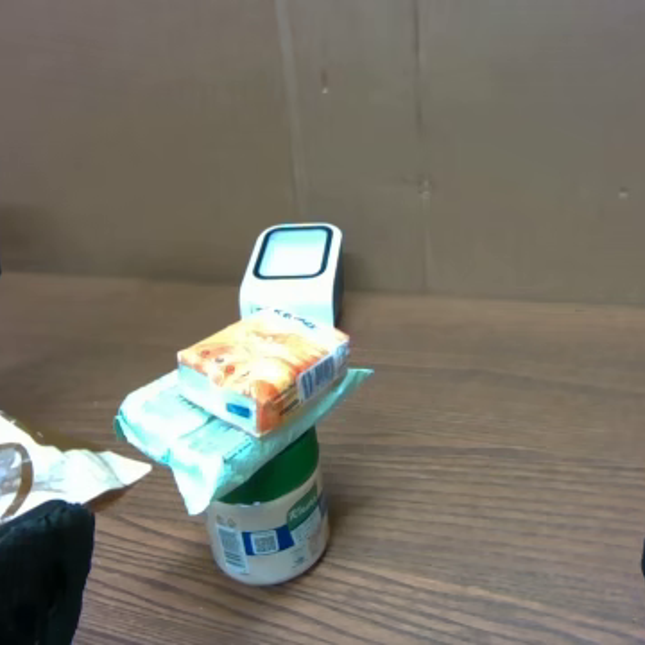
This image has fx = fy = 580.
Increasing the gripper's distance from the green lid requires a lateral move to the right.
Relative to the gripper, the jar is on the left.
